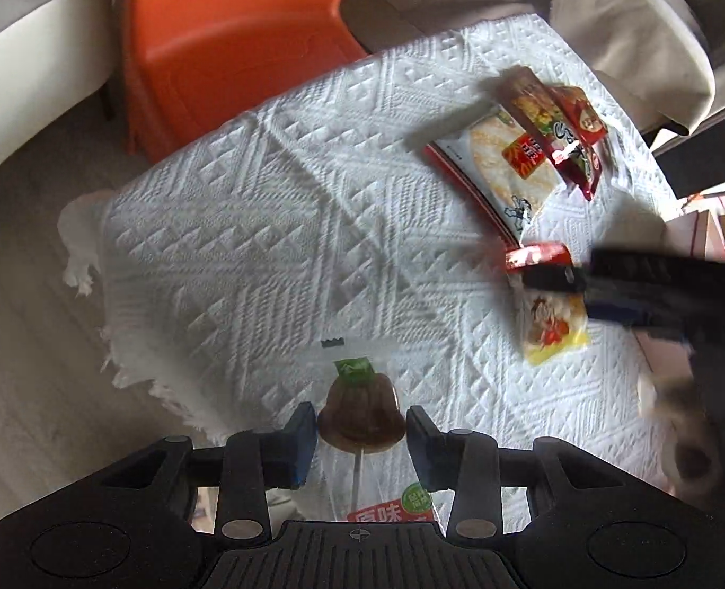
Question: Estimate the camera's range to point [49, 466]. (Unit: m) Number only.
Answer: 0.492

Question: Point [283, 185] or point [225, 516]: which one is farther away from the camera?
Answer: point [283, 185]

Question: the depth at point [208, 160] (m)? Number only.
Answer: 0.189

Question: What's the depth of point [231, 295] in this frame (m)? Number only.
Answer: 0.180

